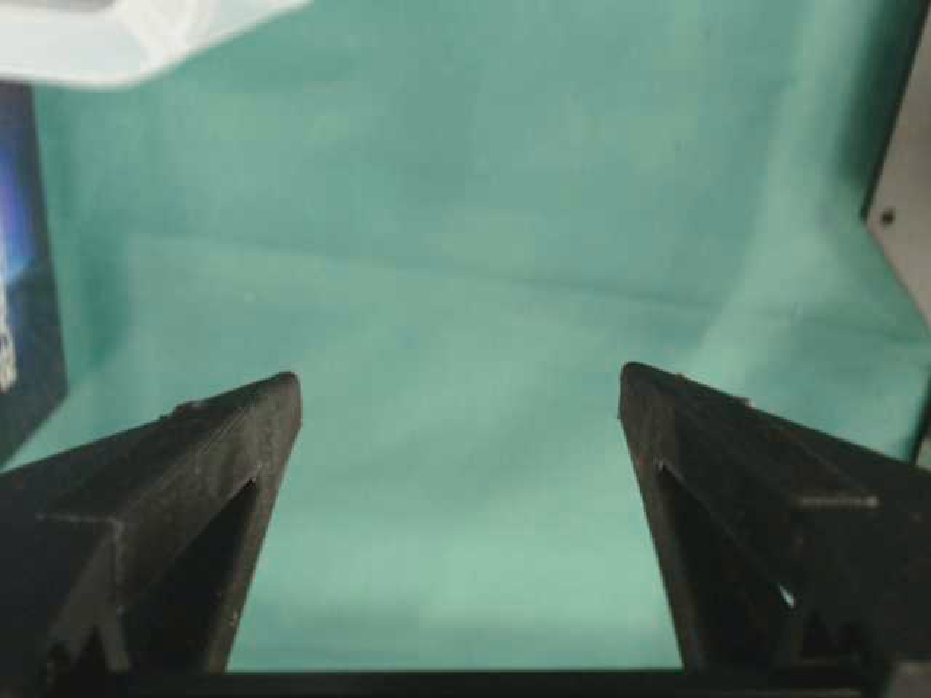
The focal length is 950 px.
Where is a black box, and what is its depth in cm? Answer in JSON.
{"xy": [34, 384], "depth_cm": 38.0}
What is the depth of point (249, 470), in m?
0.133
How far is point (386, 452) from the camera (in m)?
0.415
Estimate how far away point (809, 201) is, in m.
0.355
